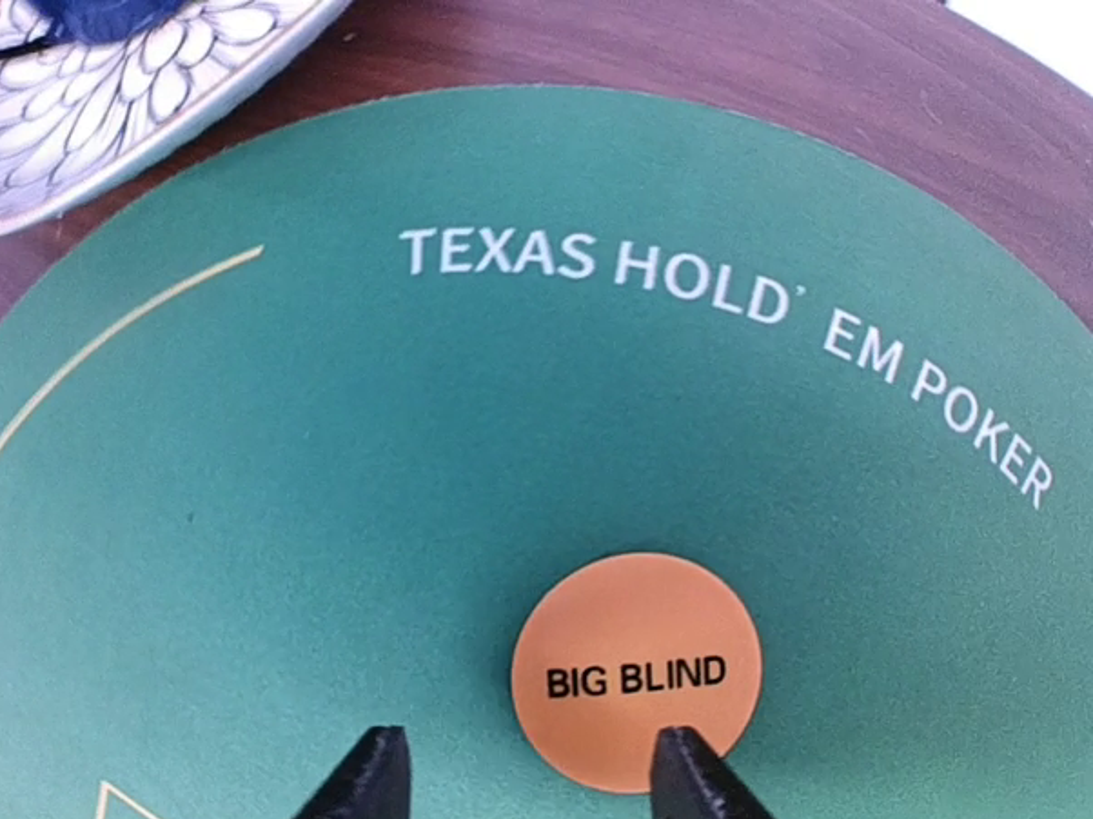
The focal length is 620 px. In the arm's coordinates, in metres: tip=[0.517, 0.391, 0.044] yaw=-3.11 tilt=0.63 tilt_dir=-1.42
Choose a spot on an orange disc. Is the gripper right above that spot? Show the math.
Orange disc: at (640, 645)
Going straight down, the gripper lands at: (539, 731)
Gap right in the picture ≈ 0.020 m
Gap up in the picture ≈ 0.017 m
Picture right, in the arm's axes = (cos(yaw), sin(yaw)) = (cos(-3.11), sin(-3.11)) = (-1.000, -0.032)
Picture up, in the arm's axes = (-sin(yaw), cos(yaw)) = (0.032, -1.000)
Move = gap right · picture right + gap up · picture up = 0.020 · (-1.000, -0.032) + 0.017 · (0.032, -1.000) = (-0.019, -0.018) m
New position = tip + move = (0.517, 0.391) + (-0.019, -0.018) = (0.498, 0.373) m
Length of the move = √((-0.019)² + (-0.018)²) = 0.026 m
Lined up (within 0.02 m)? 0.026 ≥ 0.02, so no
